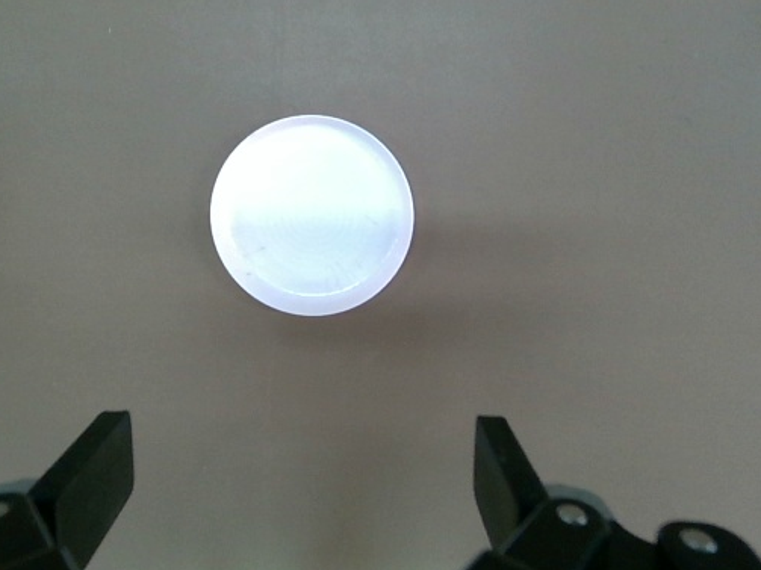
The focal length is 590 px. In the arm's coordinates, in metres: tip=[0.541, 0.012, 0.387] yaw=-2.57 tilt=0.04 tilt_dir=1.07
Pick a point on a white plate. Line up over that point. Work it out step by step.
White plate: at (310, 210)
Going straight down, the gripper lands at: (344, 226)
Gap right in the picture ≈ -0.030 m
Gap up in the picture ≈ 0.016 m
Picture right, in the arm's axes = (cos(yaw), sin(yaw)) = (cos(-2.57), sin(-2.57)) = (-0.841, -0.541)
Picture up, in the arm's axes = (-sin(yaw), cos(yaw)) = (0.541, -0.841)
Move = gap right × picture right + gap up × picture up = -0.030 × (-0.841, -0.541) + 0.016 × (0.541, -0.841) = (0.034, 0.003) m
Target = tip + move = (0.541, 0.012) + (0.034, 0.003) = (0.575, 0.015) m
Distance to move = √(0.034² + 0.003²) = 0.034 m
Lined up to begin with (within 0.02 m)? 0.034 ≥ 0.02, so no
